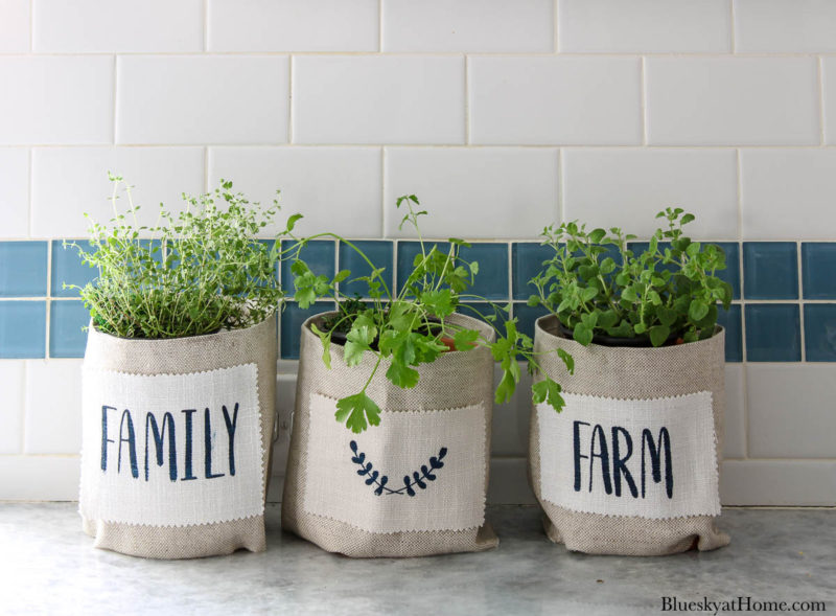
Query: Is the cilantro plant seen at (x=414, y=322) nearer to the camera than the white subway tile seen at (x=651, y=189), or the other way round?
[A] the white subway tile [B] the cilantro plant
Result: [B]
Query: Okay, point (x=245, y=471) versus point (x=405, y=108): which one's closer to the camera?
[A] point (x=405, y=108) [B] point (x=245, y=471)
Result: [B]
Query: Estimate how far from the lens the burlap planter bag seen at (x=178, y=441) is.
[A] 109.5 cm [B] 157.4 cm [C] 226.1 cm [D] 76.2 cm
Result: [D]
Query: How far is point (x=565, y=140) from point (x=245, y=471)?
[A] 99.4 cm [B] 64.4 cm [C] 41.7 cm
Result: [C]
Query: Please tell me whether point (x=565, y=140) or the laurel wreath stencil is farther from the camera.
[A] point (x=565, y=140) [B] the laurel wreath stencil
Result: [A]
